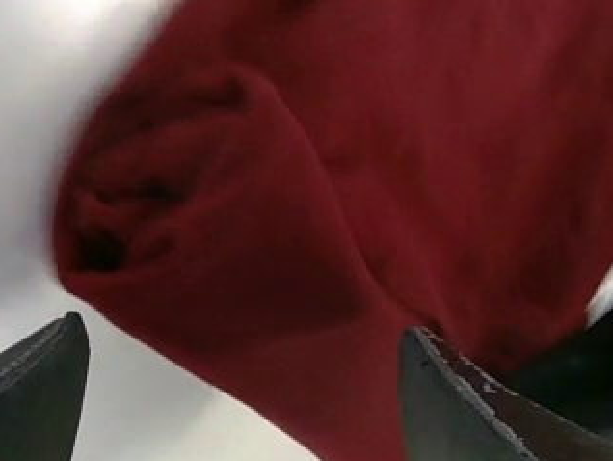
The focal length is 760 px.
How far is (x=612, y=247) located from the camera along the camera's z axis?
1.142 feet

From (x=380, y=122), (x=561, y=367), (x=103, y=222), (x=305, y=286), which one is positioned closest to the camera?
(x=103, y=222)

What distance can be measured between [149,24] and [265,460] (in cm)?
14.1

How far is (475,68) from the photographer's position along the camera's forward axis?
0.25 metres

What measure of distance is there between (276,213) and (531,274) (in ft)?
0.52

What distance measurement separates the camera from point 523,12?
10.36 inches

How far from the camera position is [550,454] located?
8.6cm

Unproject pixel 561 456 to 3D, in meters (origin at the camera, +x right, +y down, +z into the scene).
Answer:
(0.029, 0.025, 0.085)

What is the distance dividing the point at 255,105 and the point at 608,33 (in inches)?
7.82

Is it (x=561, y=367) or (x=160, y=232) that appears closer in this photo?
(x=160, y=232)

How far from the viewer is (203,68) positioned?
18.2 centimetres

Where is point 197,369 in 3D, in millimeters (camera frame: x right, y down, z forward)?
(-28, 36, 195)

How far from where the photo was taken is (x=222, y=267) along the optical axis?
0.606 feet

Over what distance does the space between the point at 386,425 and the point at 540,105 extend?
13.9 centimetres

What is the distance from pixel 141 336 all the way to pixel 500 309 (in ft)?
0.53

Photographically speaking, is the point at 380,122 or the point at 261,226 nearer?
the point at 261,226

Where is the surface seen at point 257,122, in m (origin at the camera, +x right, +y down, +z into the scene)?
(-0.012, -0.026, 0.180)

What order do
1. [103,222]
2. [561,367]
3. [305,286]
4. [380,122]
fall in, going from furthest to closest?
[561,367]
[380,122]
[305,286]
[103,222]

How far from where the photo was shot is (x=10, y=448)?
0.344 feet

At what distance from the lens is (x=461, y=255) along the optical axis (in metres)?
0.27

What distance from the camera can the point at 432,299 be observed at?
0.26m

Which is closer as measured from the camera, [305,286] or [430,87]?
[305,286]

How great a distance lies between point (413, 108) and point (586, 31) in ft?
0.38
